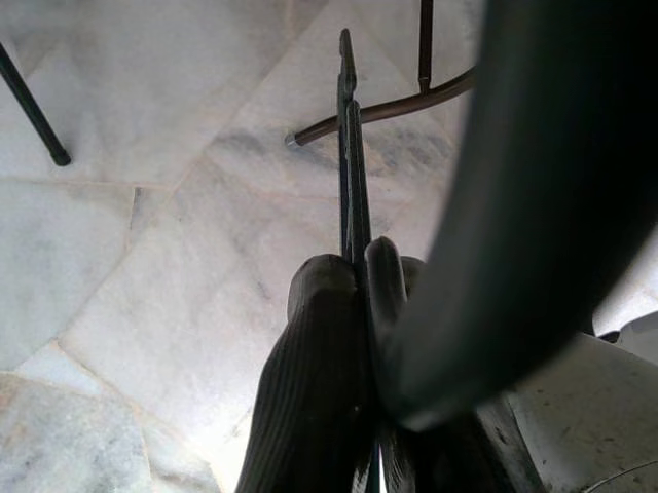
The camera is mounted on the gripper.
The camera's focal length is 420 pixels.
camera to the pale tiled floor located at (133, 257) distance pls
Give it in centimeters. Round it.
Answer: 66 cm.
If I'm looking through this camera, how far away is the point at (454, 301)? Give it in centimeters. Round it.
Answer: 8 cm.
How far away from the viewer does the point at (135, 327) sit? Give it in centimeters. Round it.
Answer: 65 cm.
